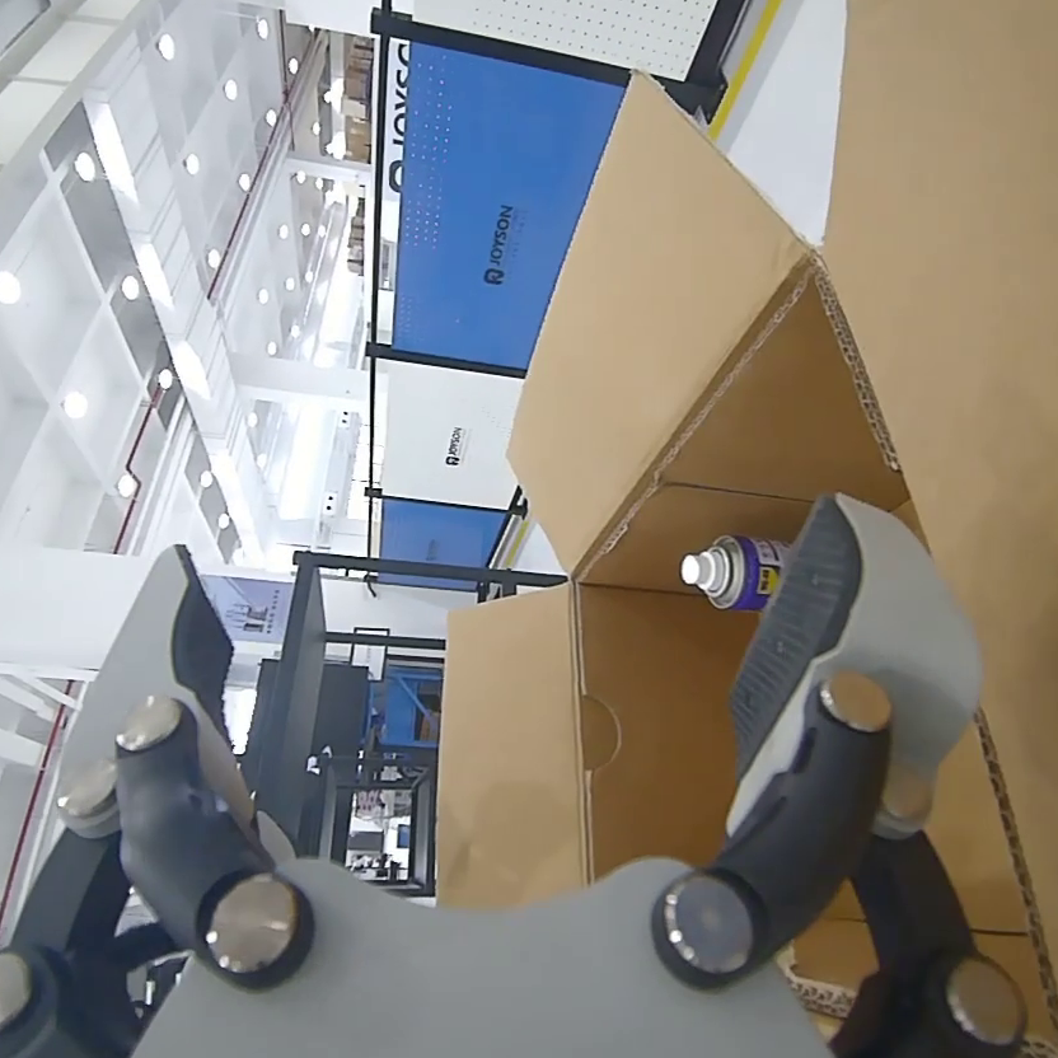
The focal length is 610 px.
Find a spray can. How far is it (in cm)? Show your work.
Location: (724, 575)
Opposite edges: (729, 609), (737, 536)
Size in pixels = √((737 - 729)² + (609 - 536)²) = 73 px
Actual size ≈ 4.2 cm
Depth = focal length · actual size / size in pixels = 610 · 4.2 / 73 = 35.1 cm
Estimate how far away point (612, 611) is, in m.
0.455
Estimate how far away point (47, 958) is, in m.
0.063
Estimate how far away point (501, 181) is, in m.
2.128
